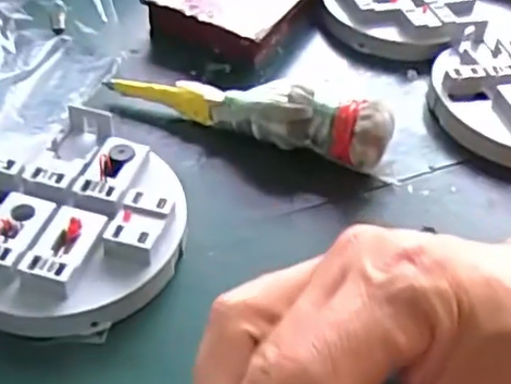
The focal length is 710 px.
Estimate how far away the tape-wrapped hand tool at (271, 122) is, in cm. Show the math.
Opposite edges: (106, 80), (380, 161)
Physical span parallel to the image plane ≈ 14.7 cm
Span in the image = √((380 - 106)² + (161 - 80)²) = 286 px
Depth = focal length · physical span / span in the image = 710 · 14.7 / 286 = 36.5 cm
